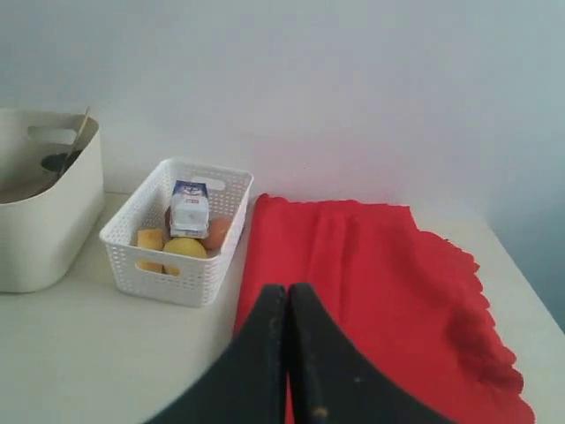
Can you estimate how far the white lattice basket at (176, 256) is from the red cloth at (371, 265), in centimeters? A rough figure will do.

28 centimetres

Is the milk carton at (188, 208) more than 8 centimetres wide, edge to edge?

no

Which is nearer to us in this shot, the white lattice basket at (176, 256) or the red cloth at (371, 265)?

the white lattice basket

